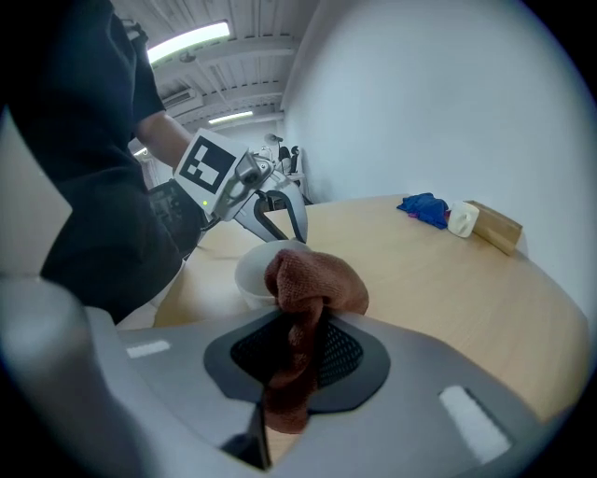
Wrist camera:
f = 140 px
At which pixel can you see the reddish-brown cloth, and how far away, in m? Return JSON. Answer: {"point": [312, 280], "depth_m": 0.07}
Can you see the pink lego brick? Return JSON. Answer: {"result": false}
